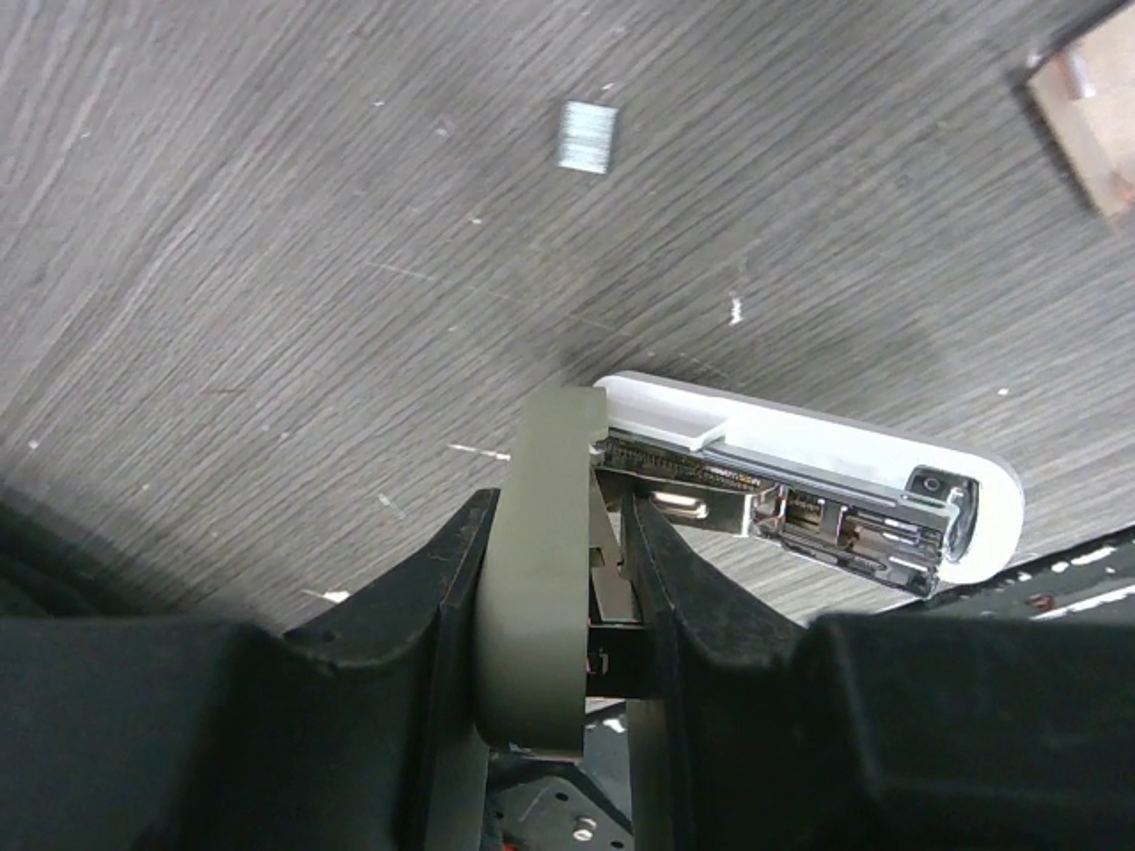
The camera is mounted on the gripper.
Question: How wide is the small chip at pixel (589, 123) from the gripper's point of view, in cm?
Answer: 1.2 cm

